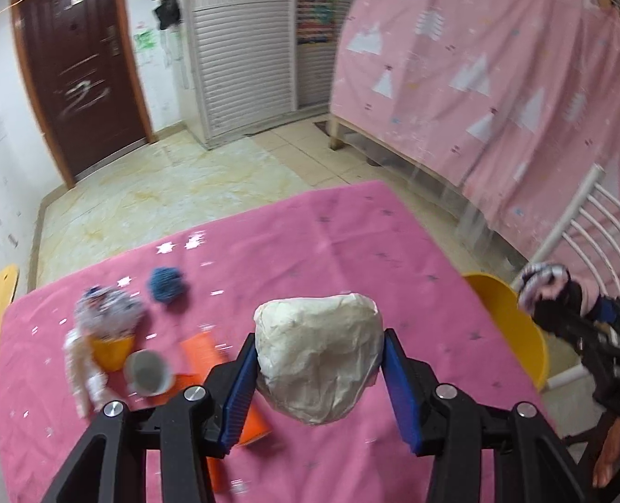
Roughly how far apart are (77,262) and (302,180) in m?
1.441

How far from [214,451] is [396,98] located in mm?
1531

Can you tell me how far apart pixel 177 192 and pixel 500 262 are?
1.855 metres

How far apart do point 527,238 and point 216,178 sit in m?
1.705

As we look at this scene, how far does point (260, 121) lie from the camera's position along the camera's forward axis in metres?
1.986

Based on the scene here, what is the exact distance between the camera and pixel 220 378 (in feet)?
0.276

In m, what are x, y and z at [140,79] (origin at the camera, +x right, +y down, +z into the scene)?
(-1.342, -1.381, 1.636)

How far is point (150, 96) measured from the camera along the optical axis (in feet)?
5.927

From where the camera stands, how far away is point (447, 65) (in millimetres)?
993

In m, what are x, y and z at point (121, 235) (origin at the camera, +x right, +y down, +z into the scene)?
(-1.080, -0.106, 1.365)

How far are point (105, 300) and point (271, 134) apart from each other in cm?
202.1

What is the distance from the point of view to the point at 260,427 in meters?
0.158

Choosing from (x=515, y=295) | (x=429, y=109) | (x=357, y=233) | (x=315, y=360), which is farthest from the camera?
(x=429, y=109)

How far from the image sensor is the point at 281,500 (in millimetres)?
140

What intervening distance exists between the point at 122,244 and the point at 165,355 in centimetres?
144.4

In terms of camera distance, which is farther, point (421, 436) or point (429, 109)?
point (429, 109)

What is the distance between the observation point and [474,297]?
0.825ft

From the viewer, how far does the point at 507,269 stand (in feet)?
3.849

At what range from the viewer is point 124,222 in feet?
4.697

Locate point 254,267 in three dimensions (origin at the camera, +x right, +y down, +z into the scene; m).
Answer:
(-0.054, 0.015, 0.273)

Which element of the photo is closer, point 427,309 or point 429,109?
point 427,309

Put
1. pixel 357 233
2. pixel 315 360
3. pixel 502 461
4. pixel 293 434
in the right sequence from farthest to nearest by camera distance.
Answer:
pixel 357 233 → pixel 293 434 → pixel 315 360 → pixel 502 461

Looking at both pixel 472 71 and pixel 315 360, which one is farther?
pixel 472 71
